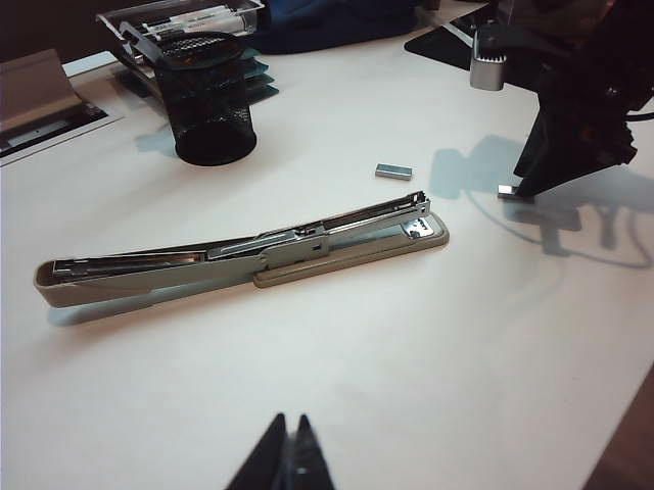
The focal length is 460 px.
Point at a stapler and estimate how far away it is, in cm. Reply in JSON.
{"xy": [395, 227], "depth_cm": 37.3}
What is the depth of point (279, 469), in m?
0.085
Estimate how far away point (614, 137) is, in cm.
30.1
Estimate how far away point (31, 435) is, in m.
0.266
